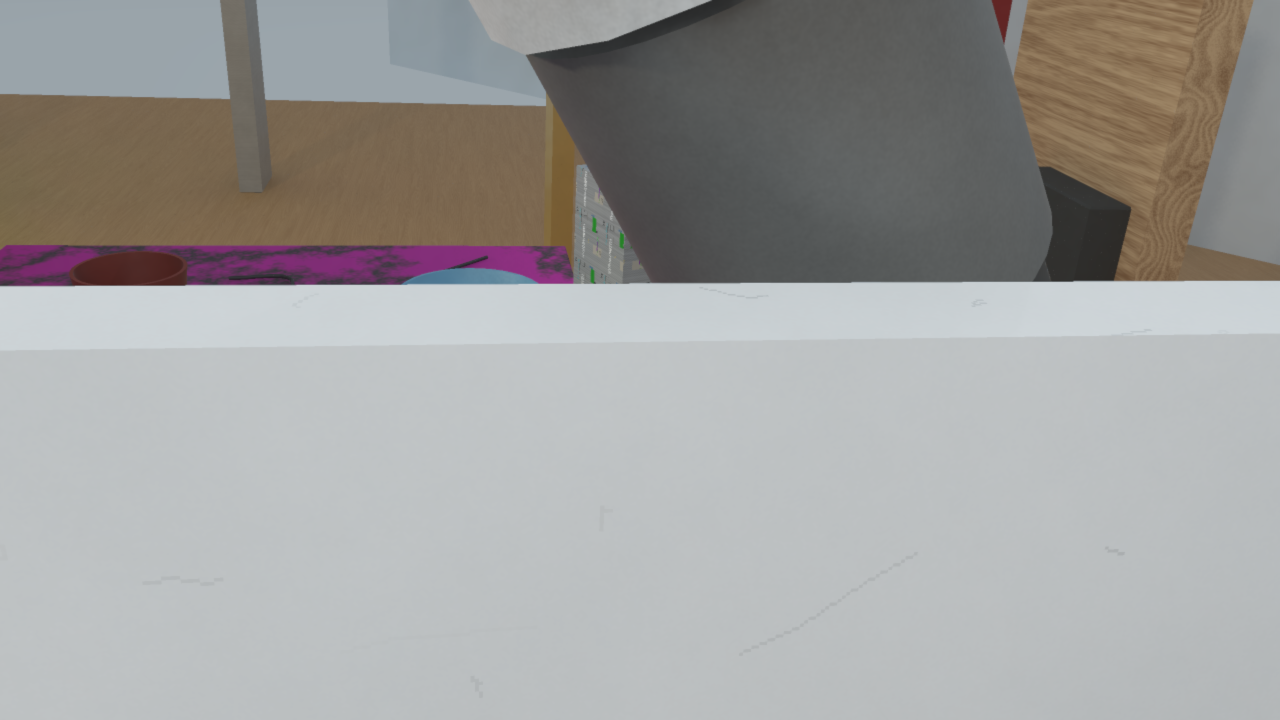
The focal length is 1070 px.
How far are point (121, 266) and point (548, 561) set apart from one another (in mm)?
925

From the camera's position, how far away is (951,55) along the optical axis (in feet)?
0.521

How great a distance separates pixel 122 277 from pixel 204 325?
3.009ft

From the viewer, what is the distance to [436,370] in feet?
0.412

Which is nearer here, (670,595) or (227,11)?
(670,595)

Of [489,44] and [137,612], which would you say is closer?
[137,612]

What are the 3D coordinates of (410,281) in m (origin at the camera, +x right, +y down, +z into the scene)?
(-0.238, -0.081, 1.112)

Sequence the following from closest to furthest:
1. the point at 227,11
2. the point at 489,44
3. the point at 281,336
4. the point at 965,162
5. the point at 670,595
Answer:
the point at 281,336 < the point at 670,595 < the point at 965,162 < the point at 227,11 < the point at 489,44

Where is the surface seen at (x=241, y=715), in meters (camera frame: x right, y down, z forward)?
(-0.053, 0.047, 0.142)

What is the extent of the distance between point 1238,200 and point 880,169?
157.08 inches

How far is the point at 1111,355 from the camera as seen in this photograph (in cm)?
13.9

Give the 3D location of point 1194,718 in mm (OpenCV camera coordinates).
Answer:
(88, 57, 170)

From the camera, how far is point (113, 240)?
3184 mm

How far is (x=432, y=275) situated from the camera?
1.136 m

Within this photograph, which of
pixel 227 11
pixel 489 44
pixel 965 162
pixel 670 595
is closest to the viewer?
pixel 670 595

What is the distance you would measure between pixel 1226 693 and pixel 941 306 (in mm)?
83

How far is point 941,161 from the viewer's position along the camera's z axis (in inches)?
6.43

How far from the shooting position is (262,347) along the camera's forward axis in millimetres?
121

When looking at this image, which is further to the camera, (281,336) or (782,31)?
(782,31)

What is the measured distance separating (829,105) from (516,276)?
100.5 cm

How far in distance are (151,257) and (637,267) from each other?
43.1 centimetres

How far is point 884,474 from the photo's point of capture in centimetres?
14.2

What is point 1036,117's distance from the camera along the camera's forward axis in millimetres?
2154
